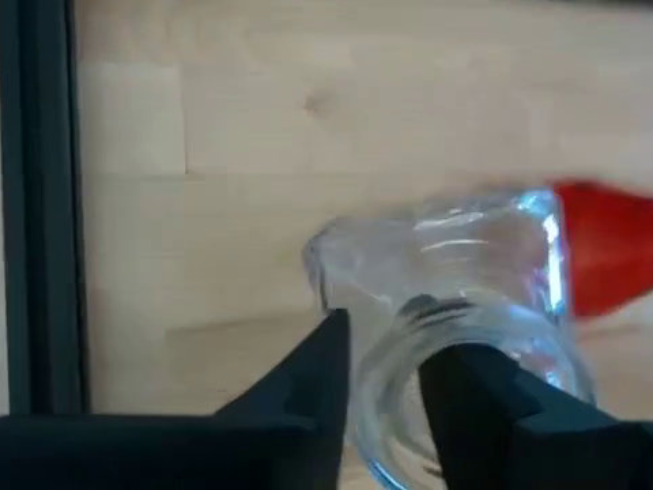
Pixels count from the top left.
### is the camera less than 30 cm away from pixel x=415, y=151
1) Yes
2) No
1)

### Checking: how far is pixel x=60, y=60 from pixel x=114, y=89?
2.0 cm

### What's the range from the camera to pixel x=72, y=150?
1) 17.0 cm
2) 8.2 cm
1)

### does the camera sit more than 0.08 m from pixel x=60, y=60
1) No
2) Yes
2)

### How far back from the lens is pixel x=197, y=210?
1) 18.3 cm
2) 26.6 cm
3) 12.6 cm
1)

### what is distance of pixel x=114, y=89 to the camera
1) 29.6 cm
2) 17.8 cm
2)

